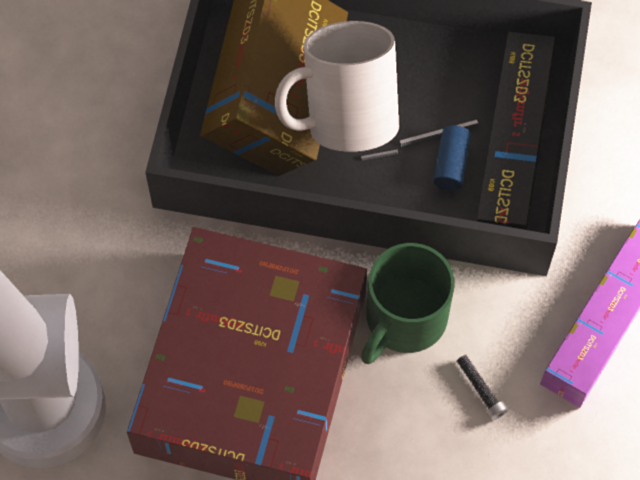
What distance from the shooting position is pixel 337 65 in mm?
1451

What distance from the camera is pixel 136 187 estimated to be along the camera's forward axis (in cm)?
158.6

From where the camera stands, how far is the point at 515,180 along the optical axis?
154.2cm

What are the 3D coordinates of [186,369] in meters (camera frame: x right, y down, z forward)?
(-0.117, 0.113, 1.441)

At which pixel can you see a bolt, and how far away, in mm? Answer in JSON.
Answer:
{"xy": [482, 388], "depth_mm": 1487}

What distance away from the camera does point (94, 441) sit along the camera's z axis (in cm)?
148.0

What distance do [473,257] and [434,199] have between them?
75 millimetres

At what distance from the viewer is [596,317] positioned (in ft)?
4.890

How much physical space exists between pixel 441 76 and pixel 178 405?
44.2 cm

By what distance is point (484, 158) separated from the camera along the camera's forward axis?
1596mm

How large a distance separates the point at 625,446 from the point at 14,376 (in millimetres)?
553

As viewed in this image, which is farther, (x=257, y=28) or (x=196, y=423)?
(x=257, y=28)

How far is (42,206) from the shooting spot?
1.577m

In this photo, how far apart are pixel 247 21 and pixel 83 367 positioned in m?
0.361

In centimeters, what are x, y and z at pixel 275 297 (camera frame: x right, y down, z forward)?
(-4.0, 5.1, 146.9)

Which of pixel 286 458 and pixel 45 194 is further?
pixel 45 194

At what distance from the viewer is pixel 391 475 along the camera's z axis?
4.815ft

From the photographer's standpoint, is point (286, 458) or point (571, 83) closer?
point (286, 458)

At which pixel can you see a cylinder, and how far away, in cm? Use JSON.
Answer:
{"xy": [452, 158], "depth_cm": 156.4}
